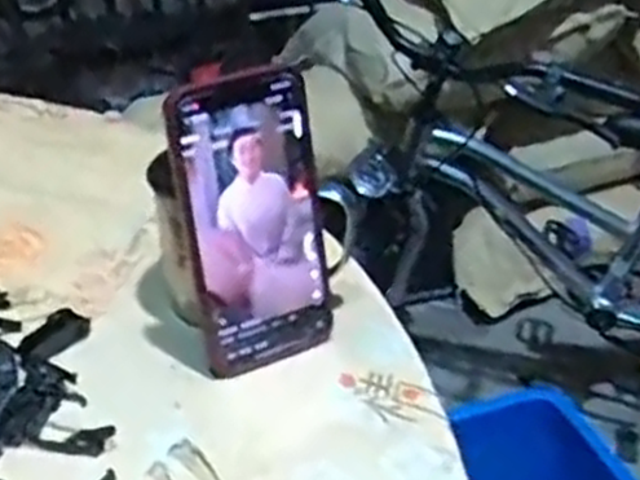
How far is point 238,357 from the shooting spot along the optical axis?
51.6 cm

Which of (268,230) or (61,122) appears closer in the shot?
(268,230)

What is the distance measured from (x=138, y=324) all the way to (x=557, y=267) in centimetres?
111.7

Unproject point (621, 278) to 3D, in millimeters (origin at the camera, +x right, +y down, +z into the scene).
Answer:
(497, 64, 1594)

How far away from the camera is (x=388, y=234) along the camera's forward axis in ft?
5.090

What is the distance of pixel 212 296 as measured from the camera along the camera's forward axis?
501 millimetres

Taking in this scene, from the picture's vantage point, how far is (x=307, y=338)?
1.754ft

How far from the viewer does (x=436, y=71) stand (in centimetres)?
131.2

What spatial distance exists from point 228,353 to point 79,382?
8.2 cm

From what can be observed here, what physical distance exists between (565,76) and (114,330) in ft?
2.786

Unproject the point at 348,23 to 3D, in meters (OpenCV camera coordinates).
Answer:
(0.054, -0.413, 1.795)

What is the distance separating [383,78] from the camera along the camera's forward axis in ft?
5.548

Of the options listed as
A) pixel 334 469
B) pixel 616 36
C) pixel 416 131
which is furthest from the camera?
pixel 616 36

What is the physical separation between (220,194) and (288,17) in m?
2.404

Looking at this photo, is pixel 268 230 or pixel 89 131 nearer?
pixel 268 230

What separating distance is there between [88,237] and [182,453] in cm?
23.7

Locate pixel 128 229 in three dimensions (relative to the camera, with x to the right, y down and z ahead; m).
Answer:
(-0.135, -0.007, 0.653)

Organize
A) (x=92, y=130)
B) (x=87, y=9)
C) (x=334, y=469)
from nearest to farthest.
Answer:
(x=334, y=469)
(x=92, y=130)
(x=87, y=9)

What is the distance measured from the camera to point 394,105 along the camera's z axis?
1649 millimetres

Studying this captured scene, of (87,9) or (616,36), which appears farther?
(87,9)

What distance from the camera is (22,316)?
57.3 centimetres

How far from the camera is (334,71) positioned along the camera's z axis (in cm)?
185.6

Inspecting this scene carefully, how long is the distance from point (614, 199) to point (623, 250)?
0.492 meters
